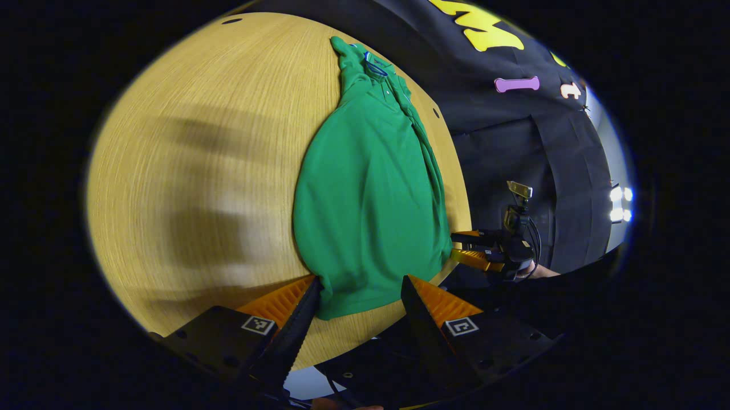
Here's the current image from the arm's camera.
Identify whichever of the green polo shirt located at (x=365, y=199) and the surface at (x=475, y=216) lies farther from the camera.
A: the green polo shirt located at (x=365, y=199)
B: the surface at (x=475, y=216)

B

Work out how far the surface at (x=499, y=164) is from the camera's viewpoint.
A: 49.6 centimeters
B: 83.7 centimeters

B

is the surface at (x=358, y=226) closer than 7.9 centimeters to the camera
A: No
B: Yes

A

Could you estimate how far the surface at (x=228, y=232) is from the camera?
A: 9.8 centimeters
B: 18.8 centimeters
C: 5.1 centimeters

A

Next: the surface at (x=485, y=195) or the surface at (x=262, y=179), which is closer to the camera?
A: the surface at (x=485, y=195)
B: the surface at (x=262, y=179)

B

Guess how far the surface at (x=224, y=278) is from the lens.
A: 17.7 centimeters
B: 8.9 centimeters

B

